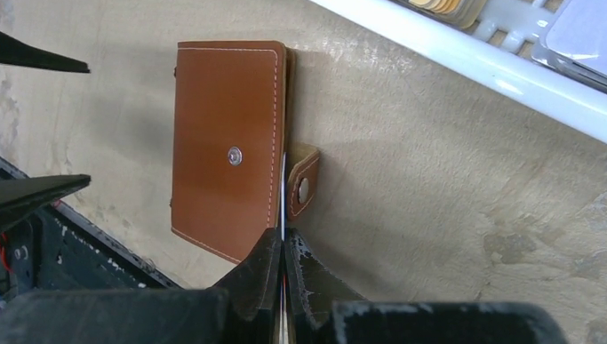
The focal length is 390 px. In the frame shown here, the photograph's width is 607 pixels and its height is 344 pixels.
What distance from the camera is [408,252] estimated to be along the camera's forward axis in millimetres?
157

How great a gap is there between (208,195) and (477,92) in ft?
0.406

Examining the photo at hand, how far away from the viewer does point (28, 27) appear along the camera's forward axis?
1.033 ft

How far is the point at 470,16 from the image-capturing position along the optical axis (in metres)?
0.122

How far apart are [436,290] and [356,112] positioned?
0.078 metres

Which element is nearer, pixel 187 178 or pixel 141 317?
pixel 141 317

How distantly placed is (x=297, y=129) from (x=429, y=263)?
0.081 meters

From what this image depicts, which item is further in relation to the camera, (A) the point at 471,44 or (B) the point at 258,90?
(B) the point at 258,90

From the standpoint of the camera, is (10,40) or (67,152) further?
(67,152)

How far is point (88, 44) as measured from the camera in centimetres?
26.7

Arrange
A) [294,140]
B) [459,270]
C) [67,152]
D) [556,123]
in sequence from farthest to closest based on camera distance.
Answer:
[67,152], [294,140], [459,270], [556,123]

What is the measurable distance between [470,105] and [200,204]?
0.418 ft

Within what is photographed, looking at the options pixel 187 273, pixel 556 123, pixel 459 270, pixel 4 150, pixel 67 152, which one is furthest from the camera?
pixel 4 150

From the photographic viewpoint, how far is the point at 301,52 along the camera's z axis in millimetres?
172

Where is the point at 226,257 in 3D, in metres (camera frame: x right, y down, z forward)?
(-0.038, 0.041, 0.186)

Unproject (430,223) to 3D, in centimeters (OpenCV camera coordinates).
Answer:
(4.9, 2.0, 15.1)

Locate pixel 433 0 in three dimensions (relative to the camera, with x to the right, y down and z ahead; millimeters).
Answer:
(36, -48, 108)

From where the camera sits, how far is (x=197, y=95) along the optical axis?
0.585ft

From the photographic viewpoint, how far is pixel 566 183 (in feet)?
0.410

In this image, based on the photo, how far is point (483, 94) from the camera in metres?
0.135

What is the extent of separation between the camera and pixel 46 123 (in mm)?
320

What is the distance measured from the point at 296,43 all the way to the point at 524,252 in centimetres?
12.3

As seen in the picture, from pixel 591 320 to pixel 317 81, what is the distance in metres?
0.130
